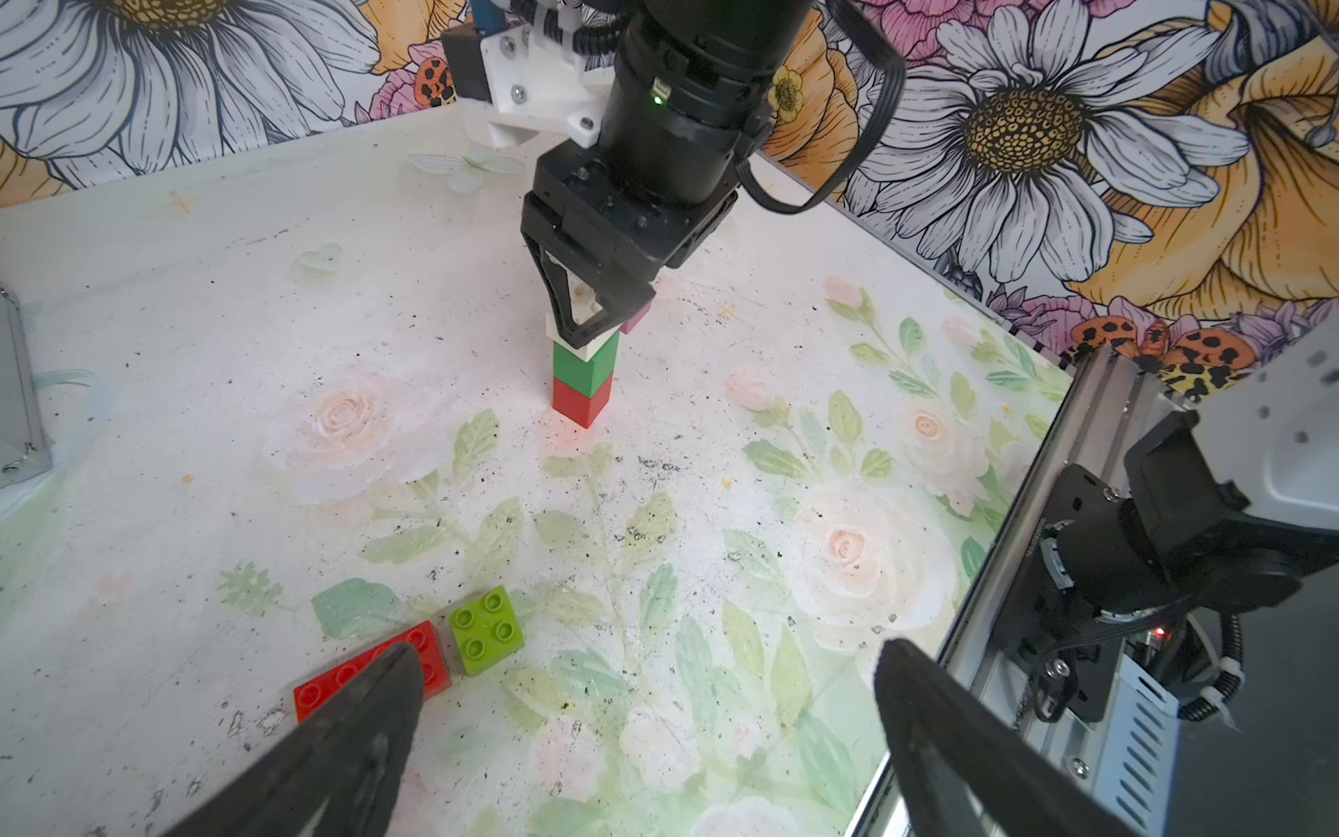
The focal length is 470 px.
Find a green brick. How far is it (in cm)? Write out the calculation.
Pixel: (485, 626)
Endpoints: (471, 601), (500, 659)
Apparent span = √((500 − 471)² + (659 − 601)²) = 65 px
Physical span ≈ 3.3 cm
Depth = focal length × physical span ÷ apparent span = 470 × 3.3 ÷ 65 = 23.9 cm
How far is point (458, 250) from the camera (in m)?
0.429
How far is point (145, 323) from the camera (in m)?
0.334
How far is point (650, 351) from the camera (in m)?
0.401
